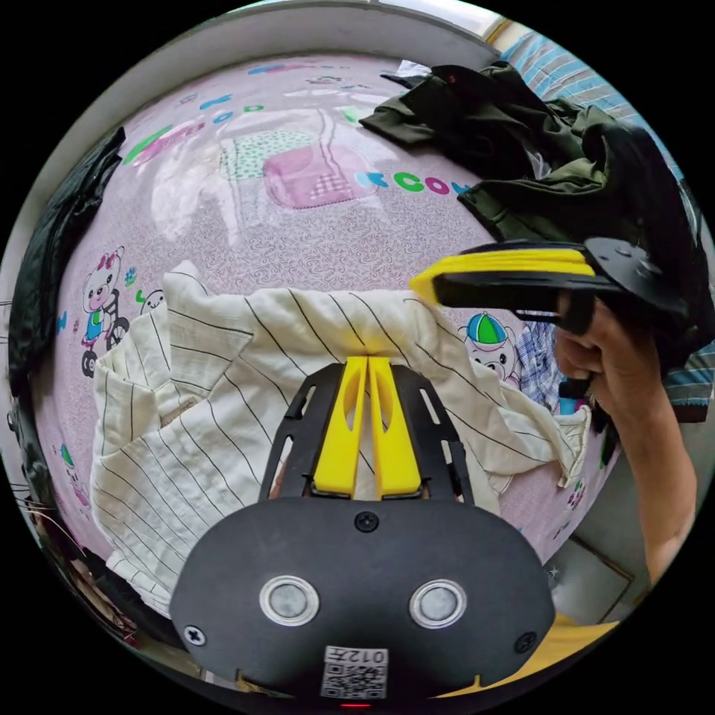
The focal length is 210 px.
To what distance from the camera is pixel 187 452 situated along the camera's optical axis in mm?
129

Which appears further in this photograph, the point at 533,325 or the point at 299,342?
the point at 533,325

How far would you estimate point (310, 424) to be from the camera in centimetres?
8.1

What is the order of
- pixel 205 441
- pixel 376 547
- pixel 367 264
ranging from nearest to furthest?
1. pixel 376 547
2. pixel 205 441
3. pixel 367 264

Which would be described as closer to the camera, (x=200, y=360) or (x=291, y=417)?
(x=291, y=417)

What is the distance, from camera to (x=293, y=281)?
164 millimetres

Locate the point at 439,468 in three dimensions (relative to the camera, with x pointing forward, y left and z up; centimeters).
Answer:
(6.5, -2.7, -3.7)

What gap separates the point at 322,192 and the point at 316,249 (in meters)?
0.08

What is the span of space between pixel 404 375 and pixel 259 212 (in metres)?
0.20

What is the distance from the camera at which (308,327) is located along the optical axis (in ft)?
0.44

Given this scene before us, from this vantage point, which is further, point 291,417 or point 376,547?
point 291,417

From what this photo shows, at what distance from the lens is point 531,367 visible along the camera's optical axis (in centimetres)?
20.6

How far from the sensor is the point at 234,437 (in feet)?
0.46

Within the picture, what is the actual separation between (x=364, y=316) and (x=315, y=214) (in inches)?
5.10

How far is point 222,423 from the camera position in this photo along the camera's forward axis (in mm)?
136

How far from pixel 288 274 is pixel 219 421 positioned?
0.433 feet

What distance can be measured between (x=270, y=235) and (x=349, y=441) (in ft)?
0.62

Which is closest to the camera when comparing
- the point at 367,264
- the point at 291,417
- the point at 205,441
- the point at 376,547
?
the point at 376,547

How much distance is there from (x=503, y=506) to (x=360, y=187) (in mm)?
438

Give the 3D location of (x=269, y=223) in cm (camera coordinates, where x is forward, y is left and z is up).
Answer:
(16.3, 8.7, 13.2)

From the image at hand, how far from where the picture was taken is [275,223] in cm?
16.4

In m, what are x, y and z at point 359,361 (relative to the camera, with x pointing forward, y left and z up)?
(0.120, 0.001, 0.001)

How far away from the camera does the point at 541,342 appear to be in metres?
0.20
